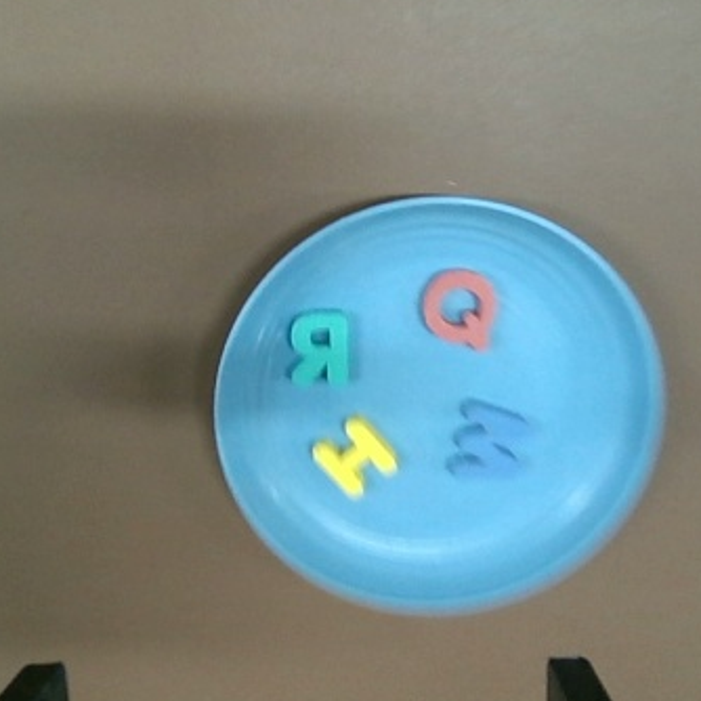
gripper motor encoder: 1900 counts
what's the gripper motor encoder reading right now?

the gripper motor encoder reads 1900 counts.

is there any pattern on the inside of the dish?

faint circular ridges

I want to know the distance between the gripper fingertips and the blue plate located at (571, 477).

25.1 cm

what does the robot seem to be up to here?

it looks like it's picking up or placing toy letters on a plate.

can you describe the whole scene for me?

a round blue plate sits on a plain brownish surface with four colourful toy letters on it: a red q, a green r that's flipped, a yellow h and a blue one that looks like an m or w. two dark gripper tips poke in at the bottom corner and edge of the view, and soft shadows fall to the left of the plate.

